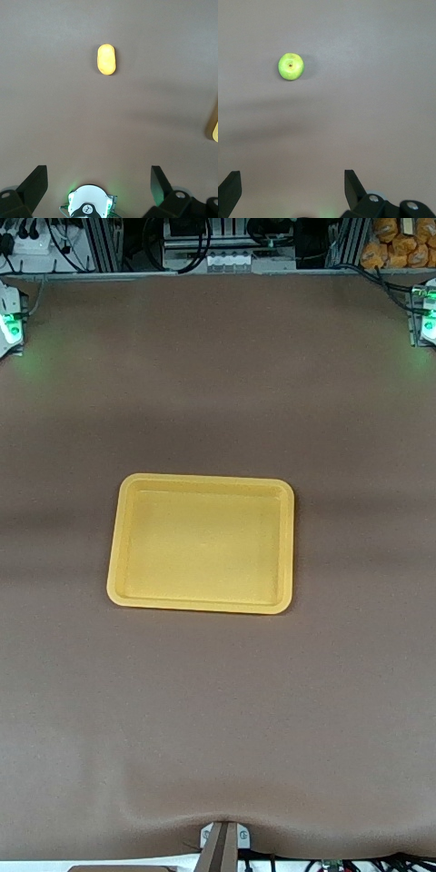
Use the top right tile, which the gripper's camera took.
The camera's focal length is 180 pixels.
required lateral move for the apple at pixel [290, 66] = Left
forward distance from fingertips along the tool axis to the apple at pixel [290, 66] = 37 cm
